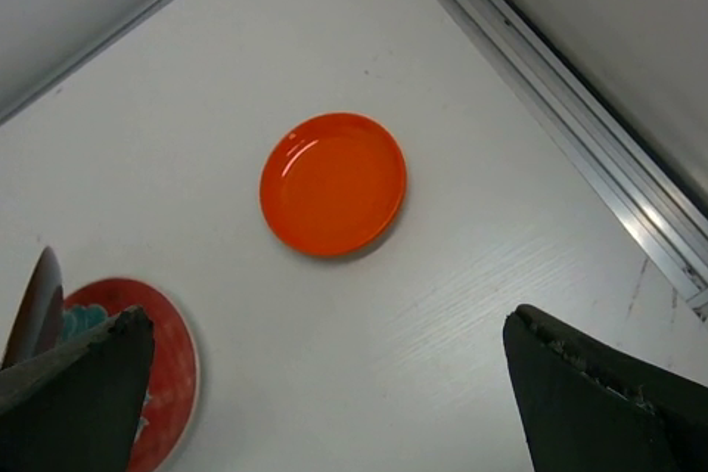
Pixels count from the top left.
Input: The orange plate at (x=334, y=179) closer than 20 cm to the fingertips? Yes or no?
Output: No.
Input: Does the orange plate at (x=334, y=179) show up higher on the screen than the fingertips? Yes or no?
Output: Yes.
